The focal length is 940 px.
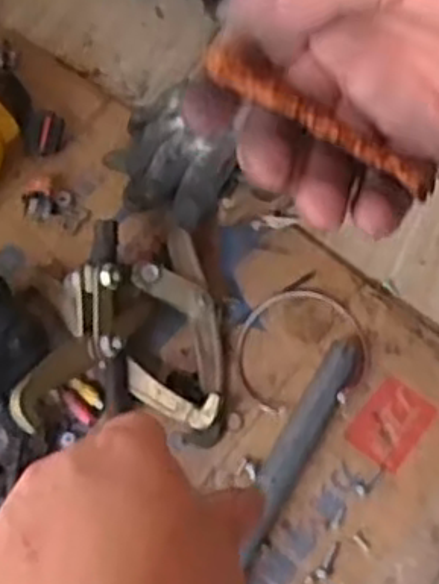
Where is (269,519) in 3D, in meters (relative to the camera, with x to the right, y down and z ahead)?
(0.037, 0.161, 0.697)

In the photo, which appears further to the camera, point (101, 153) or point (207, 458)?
point (101, 153)

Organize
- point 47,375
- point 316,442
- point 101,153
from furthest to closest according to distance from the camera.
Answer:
point 101,153 > point 316,442 > point 47,375

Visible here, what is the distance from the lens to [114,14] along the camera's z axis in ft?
2.969

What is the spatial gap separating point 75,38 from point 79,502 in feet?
2.277

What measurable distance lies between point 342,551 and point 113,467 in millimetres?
441

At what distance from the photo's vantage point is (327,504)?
0.704m

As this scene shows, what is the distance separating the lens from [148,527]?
267 mm

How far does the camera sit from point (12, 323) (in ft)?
2.342

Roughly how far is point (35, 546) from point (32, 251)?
1.831 ft

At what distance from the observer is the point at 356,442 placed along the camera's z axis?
0.723m

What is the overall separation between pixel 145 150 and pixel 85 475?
520mm

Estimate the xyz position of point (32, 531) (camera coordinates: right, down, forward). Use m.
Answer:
(-0.052, 0.066, 0.278)

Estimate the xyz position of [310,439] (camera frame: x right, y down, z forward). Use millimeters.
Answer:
(67, 105, 699)

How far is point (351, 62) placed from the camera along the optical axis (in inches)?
12.06

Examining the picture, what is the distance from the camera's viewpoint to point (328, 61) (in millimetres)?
307

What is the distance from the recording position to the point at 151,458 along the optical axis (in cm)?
29.5

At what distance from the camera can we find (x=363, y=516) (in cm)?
70.0

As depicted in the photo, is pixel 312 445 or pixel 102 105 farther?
pixel 102 105

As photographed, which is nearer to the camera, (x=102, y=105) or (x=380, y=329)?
(x=380, y=329)

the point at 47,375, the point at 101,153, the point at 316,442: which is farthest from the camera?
the point at 101,153

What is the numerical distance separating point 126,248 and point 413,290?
0.794 ft

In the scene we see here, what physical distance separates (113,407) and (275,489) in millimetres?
143
